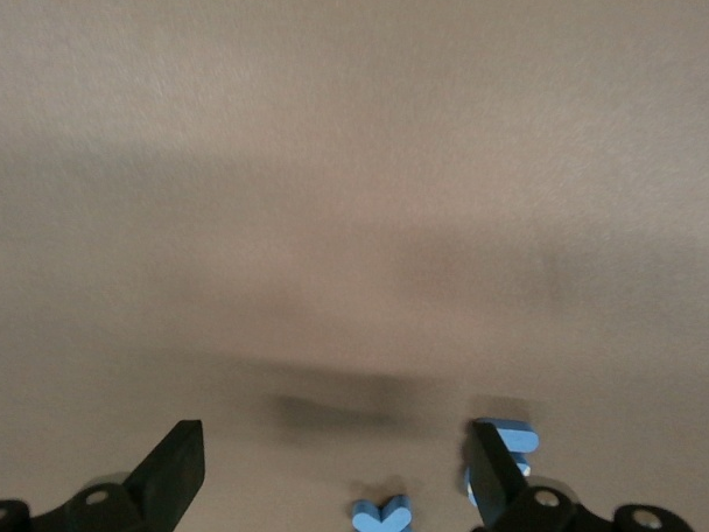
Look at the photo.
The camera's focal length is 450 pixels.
**Question:** how far away is point (355, 474) from the camera in this shot
Tell me briefly.
**Answer:** Roughly 184 millimeters from the viewpoint.

**Question:** how about point (127, 485), is it farther than 50 millimeters from the camera
Yes or no?
**Answer:** yes

**Question:** From where this photo was taken, how far away is point (630, 520)? Tell me briefly.
**Answer:** Point (630, 520) sits about 93 millimeters away.

